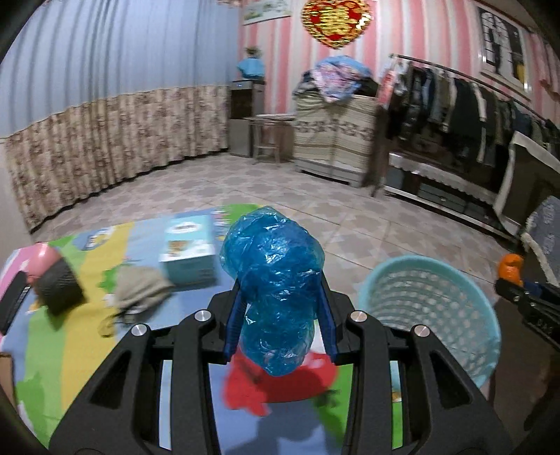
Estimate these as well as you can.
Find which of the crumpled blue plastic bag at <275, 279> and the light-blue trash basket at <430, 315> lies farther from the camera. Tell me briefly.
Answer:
Probably the light-blue trash basket.
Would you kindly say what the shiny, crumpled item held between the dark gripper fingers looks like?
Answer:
It looks like a crumpled plastic bag.
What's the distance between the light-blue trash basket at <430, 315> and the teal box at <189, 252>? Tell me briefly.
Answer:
Around 431 millimetres.
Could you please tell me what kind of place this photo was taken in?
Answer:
It was taken indoors, in a room with a tiled floor and clothes hanging along one side.
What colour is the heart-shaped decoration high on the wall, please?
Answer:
Red and gold
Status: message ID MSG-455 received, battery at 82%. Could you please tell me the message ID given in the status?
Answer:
The message ID is MSG-455.
